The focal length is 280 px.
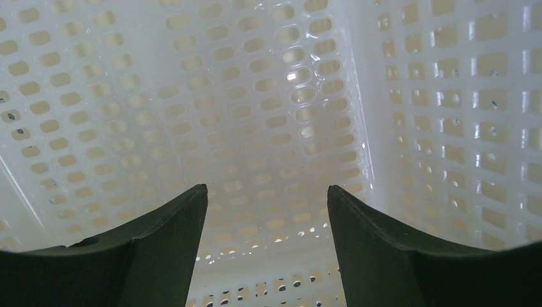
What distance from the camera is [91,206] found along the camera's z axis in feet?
0.651

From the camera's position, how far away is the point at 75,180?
19.1 cm

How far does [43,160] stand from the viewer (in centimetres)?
18.5

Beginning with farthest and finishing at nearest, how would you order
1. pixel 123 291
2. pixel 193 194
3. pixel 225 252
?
pixel 225 252
pixel 193 194
pixel 123 291

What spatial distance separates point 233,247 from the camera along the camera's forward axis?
0.221 metres

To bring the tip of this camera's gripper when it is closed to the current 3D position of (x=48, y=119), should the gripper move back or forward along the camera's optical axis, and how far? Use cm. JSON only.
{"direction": "forward", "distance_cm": 2.9}

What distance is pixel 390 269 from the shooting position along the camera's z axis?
7.3 centimetres

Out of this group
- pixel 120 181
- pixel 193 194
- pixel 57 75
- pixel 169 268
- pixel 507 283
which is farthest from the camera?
pixel 120 181

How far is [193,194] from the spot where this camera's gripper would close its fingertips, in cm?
4.1

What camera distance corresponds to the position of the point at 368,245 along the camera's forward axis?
0.089 m

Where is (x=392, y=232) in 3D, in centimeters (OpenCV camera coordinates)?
(3.7, 2.3, 8.4)

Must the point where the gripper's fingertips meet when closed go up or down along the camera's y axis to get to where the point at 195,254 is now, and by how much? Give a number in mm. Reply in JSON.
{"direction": "down", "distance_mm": 27}

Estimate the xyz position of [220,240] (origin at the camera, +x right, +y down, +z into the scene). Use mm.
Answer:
(-41, 67, 219)

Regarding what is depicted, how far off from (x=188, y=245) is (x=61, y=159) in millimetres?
134

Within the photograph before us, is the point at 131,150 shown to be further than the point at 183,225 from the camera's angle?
Yes

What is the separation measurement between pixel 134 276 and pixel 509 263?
3.12 inches

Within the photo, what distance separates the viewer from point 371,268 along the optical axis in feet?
0.286

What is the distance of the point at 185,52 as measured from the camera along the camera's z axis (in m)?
0.177

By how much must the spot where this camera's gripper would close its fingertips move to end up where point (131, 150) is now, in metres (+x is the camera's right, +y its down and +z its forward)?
(-0.096, -0.023, 0.042)

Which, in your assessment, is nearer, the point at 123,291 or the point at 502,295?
the point at 502,295

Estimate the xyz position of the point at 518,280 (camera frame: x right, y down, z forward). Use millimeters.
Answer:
(36, 18, 40)

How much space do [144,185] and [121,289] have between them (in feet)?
0.477

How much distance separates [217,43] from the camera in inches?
6.96

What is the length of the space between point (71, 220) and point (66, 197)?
1.8 cm

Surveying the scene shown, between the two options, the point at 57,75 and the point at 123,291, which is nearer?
the point at 123,291
